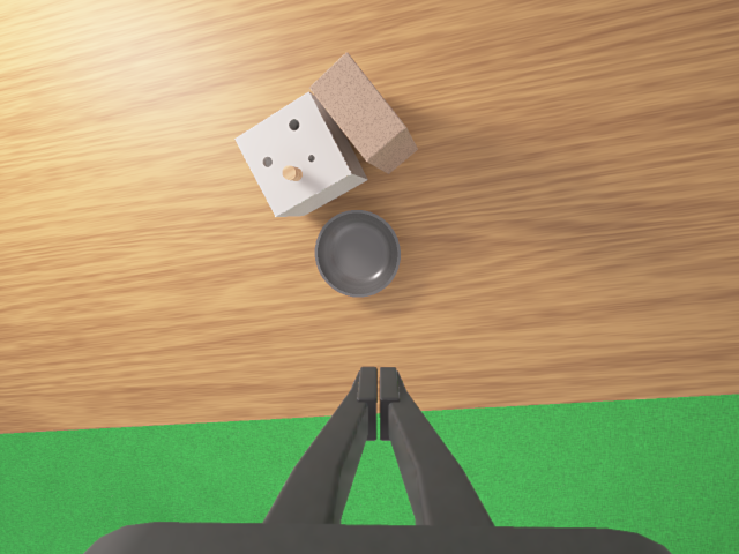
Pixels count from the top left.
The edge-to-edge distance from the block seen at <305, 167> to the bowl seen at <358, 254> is 18 millimetres.
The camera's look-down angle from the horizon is 76 deg.
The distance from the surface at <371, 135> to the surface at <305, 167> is 80 millimetres.
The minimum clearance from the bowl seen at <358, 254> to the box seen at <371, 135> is 40 millimetres.
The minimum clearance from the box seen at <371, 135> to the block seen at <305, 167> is 8 millimetres.
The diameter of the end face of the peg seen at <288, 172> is 12 millimetres.
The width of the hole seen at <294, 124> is 10 millimetres.
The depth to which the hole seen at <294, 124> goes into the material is 18 millimetres.
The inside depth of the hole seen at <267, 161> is 6 millimetres.
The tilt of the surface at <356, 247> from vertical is 90 deg.
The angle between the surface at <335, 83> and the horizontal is 0 deg.
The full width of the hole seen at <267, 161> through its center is 9 millimetres.
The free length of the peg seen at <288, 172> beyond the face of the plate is 17 millimetres.
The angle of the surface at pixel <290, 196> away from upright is 90 deg.
